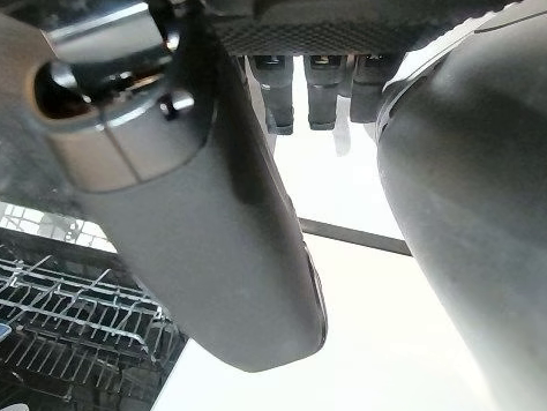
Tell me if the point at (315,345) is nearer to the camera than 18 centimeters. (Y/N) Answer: Y.
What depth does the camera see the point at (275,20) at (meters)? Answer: About 0.060 meters.
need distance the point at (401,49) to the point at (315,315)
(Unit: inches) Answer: Close to 2.7 inches.
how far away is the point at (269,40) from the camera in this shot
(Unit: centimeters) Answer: Around 7.4 centimeters.
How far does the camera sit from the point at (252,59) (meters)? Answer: Around 0.116 meters.
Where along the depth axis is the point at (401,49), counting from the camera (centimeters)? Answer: That's 8.0 centimeters.
